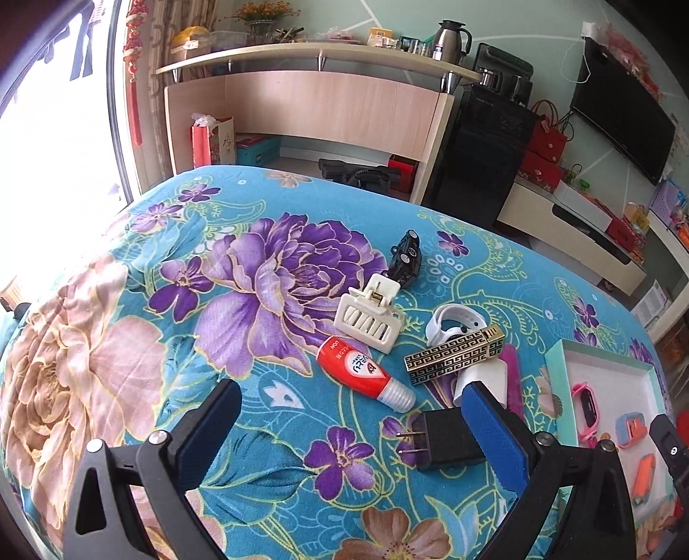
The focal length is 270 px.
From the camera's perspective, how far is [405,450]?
158 mm

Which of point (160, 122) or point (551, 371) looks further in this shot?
point (160, 122)

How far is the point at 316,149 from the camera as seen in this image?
1439mm

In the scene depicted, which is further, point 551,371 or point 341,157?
point 341,157

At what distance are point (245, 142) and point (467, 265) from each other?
1432 millimetres

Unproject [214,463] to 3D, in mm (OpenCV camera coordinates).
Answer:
(-85, 101, 129)

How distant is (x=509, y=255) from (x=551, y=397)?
0.21 metres

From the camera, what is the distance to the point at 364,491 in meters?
0.14

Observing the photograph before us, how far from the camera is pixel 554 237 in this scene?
108.0 cm

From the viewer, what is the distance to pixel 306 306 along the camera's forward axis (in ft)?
0.74

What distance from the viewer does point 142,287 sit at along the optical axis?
19.9 centimetres

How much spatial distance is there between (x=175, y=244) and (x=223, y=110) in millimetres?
1484

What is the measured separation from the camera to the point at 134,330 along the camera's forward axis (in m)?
0.17

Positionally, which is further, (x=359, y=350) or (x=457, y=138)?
(x=457, y=138)

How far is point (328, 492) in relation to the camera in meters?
0.13

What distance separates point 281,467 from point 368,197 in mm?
356

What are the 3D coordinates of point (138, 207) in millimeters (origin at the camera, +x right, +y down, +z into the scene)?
(-320, -146, 286)
